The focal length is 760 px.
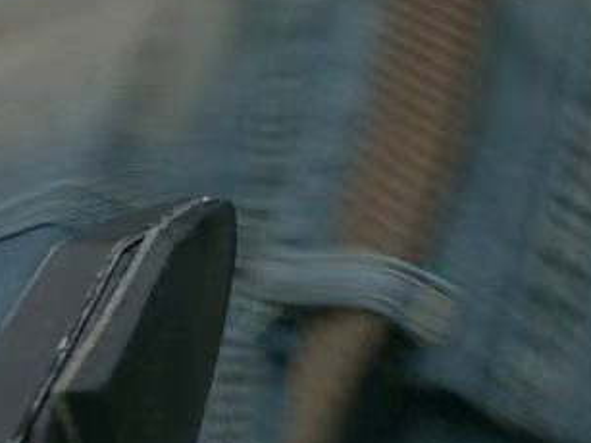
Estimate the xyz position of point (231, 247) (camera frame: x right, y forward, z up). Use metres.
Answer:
(-0.008, 0.099, -0.003)

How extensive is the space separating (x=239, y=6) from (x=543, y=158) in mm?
101

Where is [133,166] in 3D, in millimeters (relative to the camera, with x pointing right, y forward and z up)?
(-40, 201, 14)

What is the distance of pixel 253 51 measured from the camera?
0.671 feet

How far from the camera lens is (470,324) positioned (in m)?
0.14

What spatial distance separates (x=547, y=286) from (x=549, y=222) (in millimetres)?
14

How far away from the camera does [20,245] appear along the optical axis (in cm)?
20.1

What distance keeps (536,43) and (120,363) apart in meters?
0.13

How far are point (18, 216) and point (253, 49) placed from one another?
0.07 meters

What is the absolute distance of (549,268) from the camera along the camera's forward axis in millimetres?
138

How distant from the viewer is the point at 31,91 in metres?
0.23

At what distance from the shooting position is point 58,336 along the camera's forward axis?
0.07 metres

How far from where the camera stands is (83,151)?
0.21 metres

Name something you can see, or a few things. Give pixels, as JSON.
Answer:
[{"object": "belt", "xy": [380, 147]}]

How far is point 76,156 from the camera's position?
209 mm
